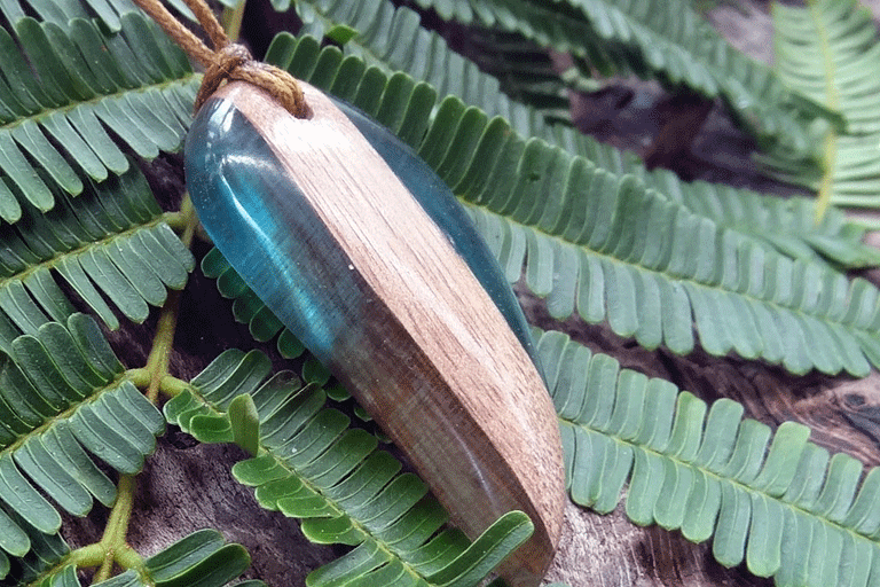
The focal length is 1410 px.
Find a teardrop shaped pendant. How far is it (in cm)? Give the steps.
Position in the image: (385, 299)
Edge pixels: (227, 86), (557, 540)
Size in pixels = sqrt((557 - 227)^2 + (540 - 86)^2) = 561 px
Physical size: about 4.1 cm
Distance = focal length * physical size / size in pixels = 1410 * 4.1 / 561 = 10.3 cm
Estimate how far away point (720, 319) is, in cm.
12.0
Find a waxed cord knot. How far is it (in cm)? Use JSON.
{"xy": [252, 75], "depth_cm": 10.8}
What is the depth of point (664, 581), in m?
0.112
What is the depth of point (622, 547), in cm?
11.2
